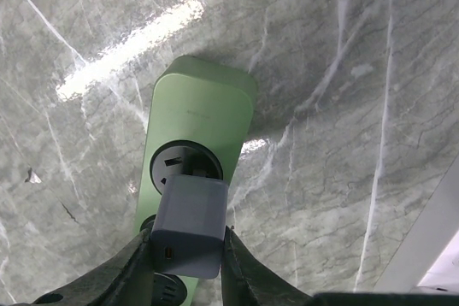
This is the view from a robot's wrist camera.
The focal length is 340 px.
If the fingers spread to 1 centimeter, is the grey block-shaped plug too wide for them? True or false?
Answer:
True
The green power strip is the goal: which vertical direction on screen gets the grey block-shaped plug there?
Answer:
up
